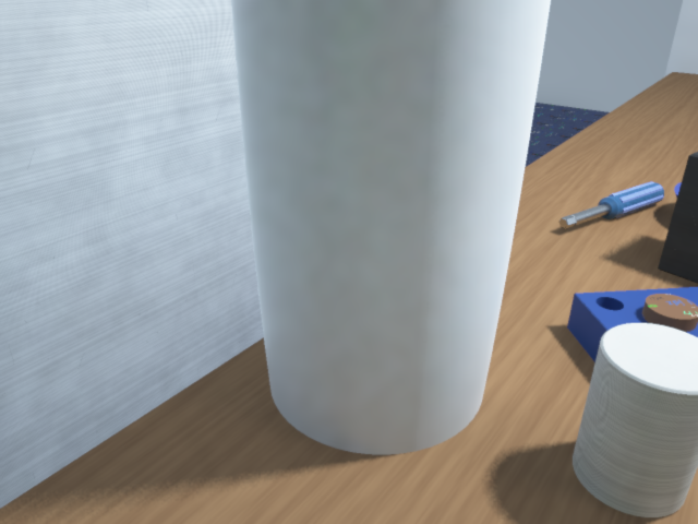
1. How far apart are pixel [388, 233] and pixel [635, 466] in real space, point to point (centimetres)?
12.2
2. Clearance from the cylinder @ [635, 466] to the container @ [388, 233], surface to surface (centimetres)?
4.1
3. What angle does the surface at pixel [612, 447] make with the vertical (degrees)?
0
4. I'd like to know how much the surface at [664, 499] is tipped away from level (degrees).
90
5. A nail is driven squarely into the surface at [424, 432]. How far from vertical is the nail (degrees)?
87
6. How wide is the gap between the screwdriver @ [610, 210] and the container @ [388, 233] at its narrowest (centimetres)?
17.2
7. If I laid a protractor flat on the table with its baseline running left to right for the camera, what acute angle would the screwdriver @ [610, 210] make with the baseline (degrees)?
34
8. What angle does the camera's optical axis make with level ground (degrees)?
27
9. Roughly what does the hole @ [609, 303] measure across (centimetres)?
1.4
